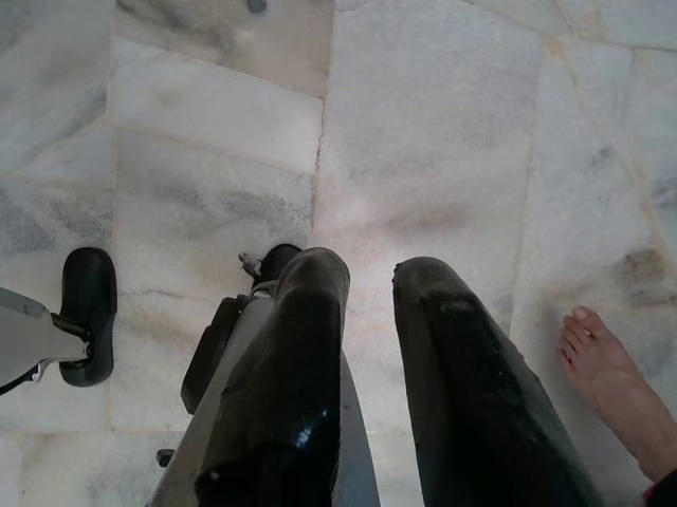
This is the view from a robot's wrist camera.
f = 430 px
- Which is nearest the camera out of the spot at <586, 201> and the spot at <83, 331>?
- the spot at <83, 331>
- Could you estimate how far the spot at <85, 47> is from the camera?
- 61.9 cm
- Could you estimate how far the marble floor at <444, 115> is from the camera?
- 65.3 cm
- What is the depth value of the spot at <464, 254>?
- 66.3 cm
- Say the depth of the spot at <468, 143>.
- 65.7 cm
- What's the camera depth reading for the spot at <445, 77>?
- 65.2 cm
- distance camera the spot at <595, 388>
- 57.4 cm
